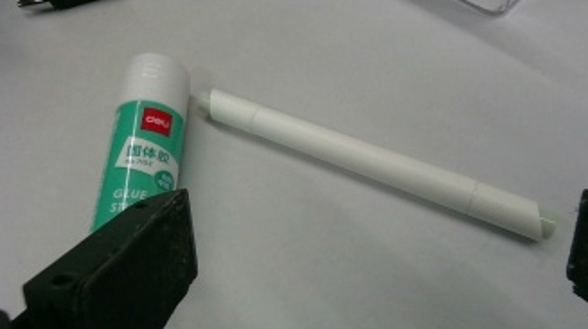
Q: How far off is the white pen from whoever took this picture in mm? Format: JSON
A: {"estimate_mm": 142}
Q: How broad is the white pen in mm? Format: JSON
A: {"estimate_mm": 12}
Q: Can u tell how long the white pen is
[mm] Format: JSON
A: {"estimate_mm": 146}
Q: What depth would a depth sensor at the camera report for the glue stick in mm? Format: JSON
A: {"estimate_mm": 131}
